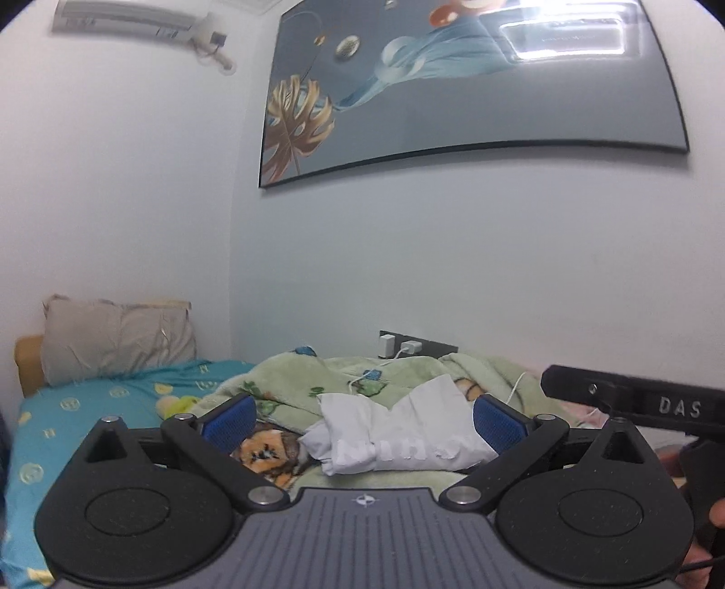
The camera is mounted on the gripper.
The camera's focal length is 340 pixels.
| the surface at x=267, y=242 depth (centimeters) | 138 |
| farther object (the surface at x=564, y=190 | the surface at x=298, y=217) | surface at x=298, y=217 |
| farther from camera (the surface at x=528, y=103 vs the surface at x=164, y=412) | surface at x=164, y=412 |
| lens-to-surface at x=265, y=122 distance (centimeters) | 129 |
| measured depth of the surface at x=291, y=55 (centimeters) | 115 |
